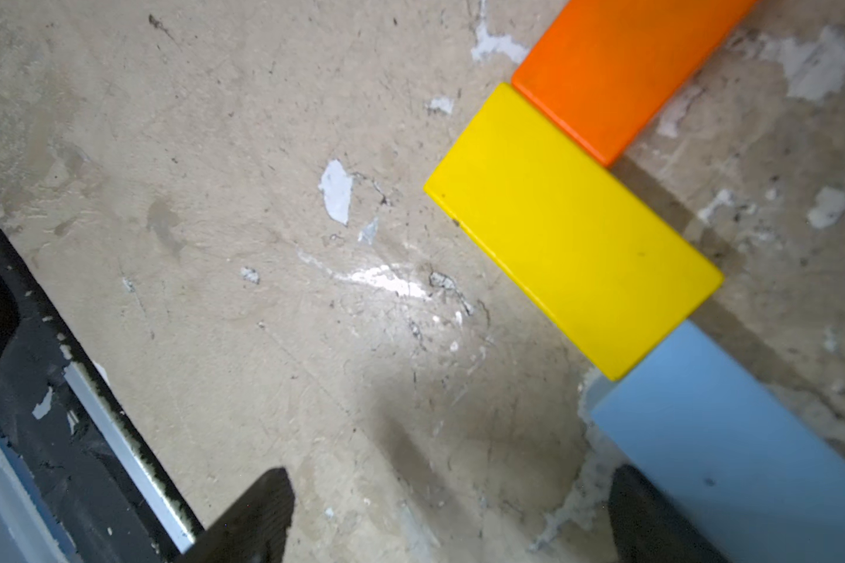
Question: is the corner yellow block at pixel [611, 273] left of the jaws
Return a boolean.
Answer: false

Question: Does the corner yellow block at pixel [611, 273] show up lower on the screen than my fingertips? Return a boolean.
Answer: false

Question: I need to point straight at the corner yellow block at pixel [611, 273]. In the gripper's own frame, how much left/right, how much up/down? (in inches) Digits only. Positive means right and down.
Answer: 1.3, -1.9

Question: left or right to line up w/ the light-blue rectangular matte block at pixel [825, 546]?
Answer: right

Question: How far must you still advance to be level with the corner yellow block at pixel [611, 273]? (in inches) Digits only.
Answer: 0.4

